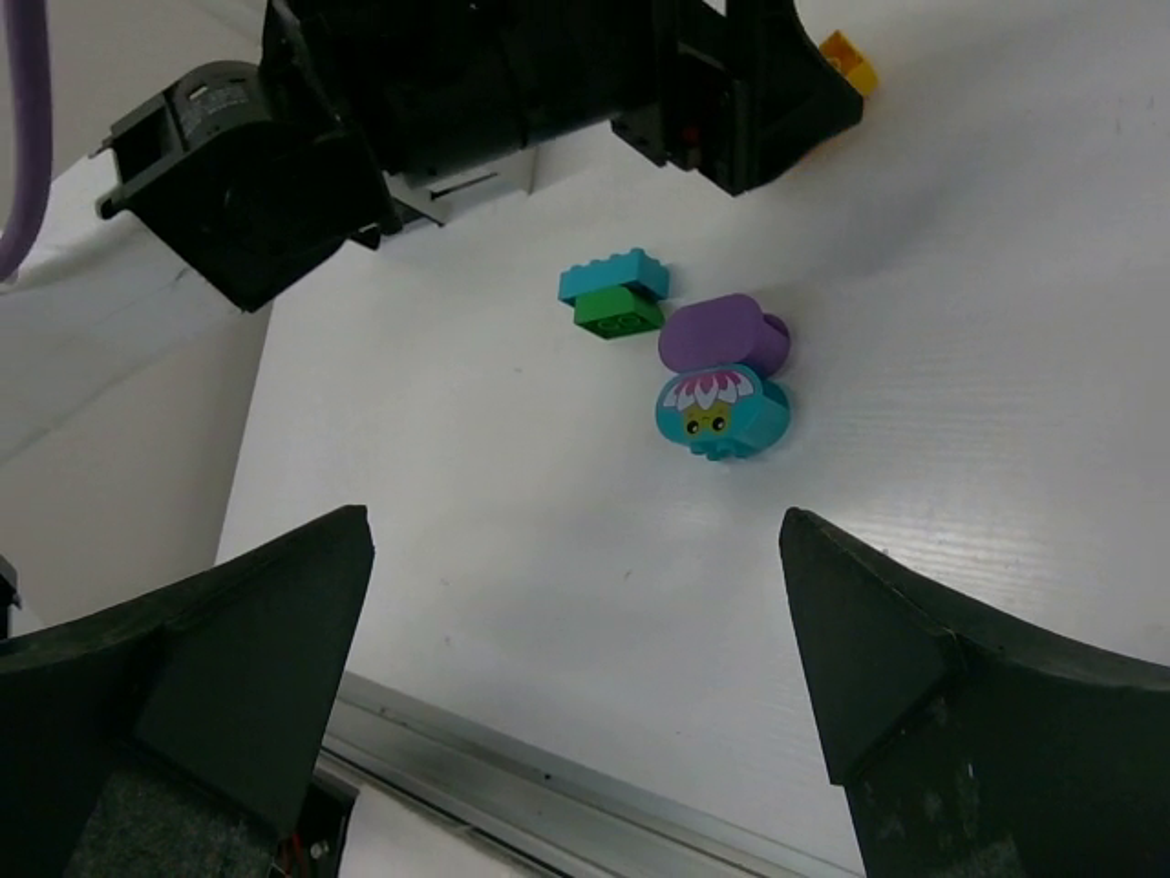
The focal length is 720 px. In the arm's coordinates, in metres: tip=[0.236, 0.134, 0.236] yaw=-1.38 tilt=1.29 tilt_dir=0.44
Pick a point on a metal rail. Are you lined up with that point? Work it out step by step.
Metal rail: at (551, 789)
Going straight down, the gripper lands at: (925, 603)
Gap right in the picture ~ -0.228 m
Gap up in the picture ~ -0.093 m
Picture right, in the arm's axes = (cos(yaw), sin(yaw)) = (cos(-1.38), sin(-1.38)) = (0.190, -0.982)
Picture up, in the arm's axes = (-sin(yaw), cos(yaw)) = (0.982, 0.190)
Move = gap right * picture right + gap up * picture up = -0.228 * (0.190, -0.982) + (-0.093) * (0.982, 0.190) = (-0.135, 0.206) m
Goal = tip + move = (0.236, 0.134) + (-0.135, 0.206) = (0.101, 0.340) m
Length of the move = sqrt((-0.135)**2 + 0.206**2) = 0.246 m
Lined up (within 0.02 m)? 0.246 >= 0.02, so no
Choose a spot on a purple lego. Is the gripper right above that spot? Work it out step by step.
Purple lego: at (717, 333)
Going straight down, the gripper lands at: (925, 603)
Gap right in the picture ~ -0.074 m
Gap up in the picture ~ 0.138 m
Picture right, in the arm's axes = (cos(yaw), sin(yaw)) = (cos(-1.38), sin(-1.38)) = (0.190, -0.982)
Picture up, in the arm's axes = (-sin(yaw), cos(yaw)) = (0.982, 0.190)
Move = gap right * picture right + gap up * picture up = -0.074 * (0.190, -0.982) + 0.138 * (0.982, 0.190) = (0.121, 0.099) m
Goal = tip + move = (0.236, 0.134) + (0.121, 0.099) = (0.357, 0.233) m
Length of the move = sqrt(0.121**2 + 0.099**2) = 0.156 m
Lined up (within 0.02 m)? 0.156 >= 0.02, so no
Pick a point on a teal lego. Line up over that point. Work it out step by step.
Teal lego: at (613, 278)
Going straight down, the gripper lands at: (925, 603)
Gap right in the picture ~ -0.141 m
Gap up in the picture ~ 0.194 m
Picture right, in the arm's axes = (cos(yaw), sin(yaw)) = (cos(-1.38), sin(-1.38)) = (0.190, -0.982)
Picture up, in the arm's axes = (-sin(yaw), cos(yaw)) = (0.982, 0.190)
Move = gap right * picture right + gap up * picture up = -0.141 * (0.190, -0.982) + 0.194 * (0.982, 0.190) = (0.164, 0.175) m
Goal = tip + move = (0.236, 0.134) + (0.164, 0.175) = (0.400, 0.309) m
Length of the move = sqrt(0.164**2 + 0.175**2) = 0.240 m
Lined up to begin with (within 0.02 m)? 0.240 >= 0.02, so no
